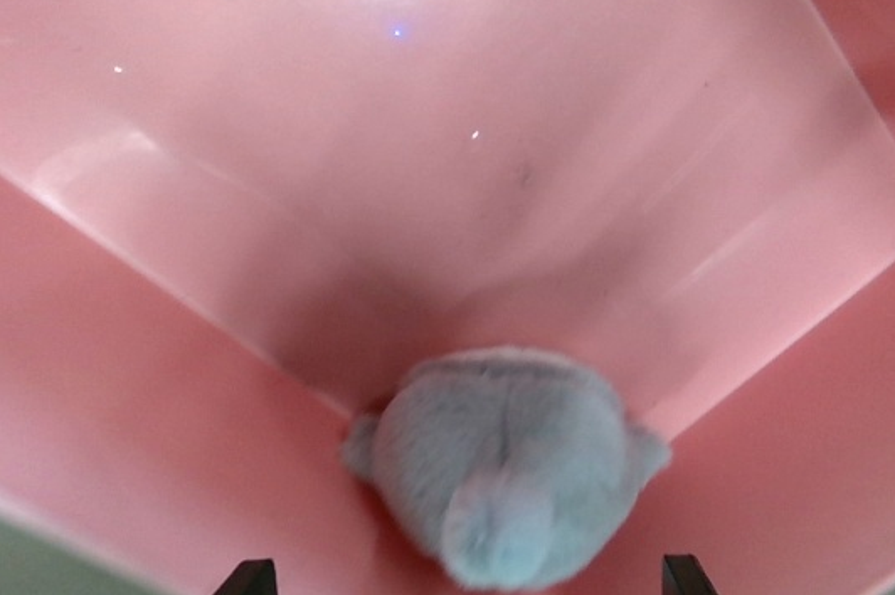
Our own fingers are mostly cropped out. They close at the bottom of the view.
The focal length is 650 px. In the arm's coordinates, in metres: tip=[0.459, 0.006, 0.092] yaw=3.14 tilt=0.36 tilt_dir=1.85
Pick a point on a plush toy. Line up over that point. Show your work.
Plush toy: at (507, 461)
Spot straight below the gripper: (466, 513)
Gap right in the image: about 0.013 m
Gap up in the image: about 0.005 m
Image right, in the arm's axes = (cos(yaw), sin(yaw)) = (cos(3.14), sin(3.14)) = (-1.000, 0.002)
Image up, in the arm's axes = (-sin(yaw), cos(yaw)) = (-0.002, -1.000)
Move = gap right * image right + gap up * image up = 0.013 * (-1.000, 0.002) + 0.005 * (-0.002, -1.000) = (-0.013, -0.005) m
New position = tip + move = (0.459, 0.006) + (-0.013, -0.005) = (0.446, 0.001) m
Distance to move = sqrt((-0.013)^2 + (-0.005)^2) = 0.014 m
Lined up already (within 0.02 m)? 0.014 < 0.02, so yes
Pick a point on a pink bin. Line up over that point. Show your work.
Pink bin: at (724, 163)
Spot straight below the gripper: (466, 513)
Gap right in the image: about 0.099 m
Gap up in the image: about 0.075 m
Image right, in the arm's axes = (cos(yaw), sin(yaw)) = (cos(3.14), sin(3.14)) = (-1.000, 0.002)
Image up, in the arm's axes = (-sin(yaw), cos(yaw)) = (-0.002, -1.000)
Move = gap right * image right + gap up * image up = 0.099 * (-1.000, 0.002) + 0.075 * (-0.002, -1.000) = (-0.099, -0.075) m
New position = tip + move = (0.459, 0.006) + (-0.099, -0.075) = (0.360, -0.069) m
Distance to move = sqrt((-0.099)^2 + (-0.075)^2) = 0.124 m
Lined up already (within 0.02 m)? 0.124 >= 0.02, so no
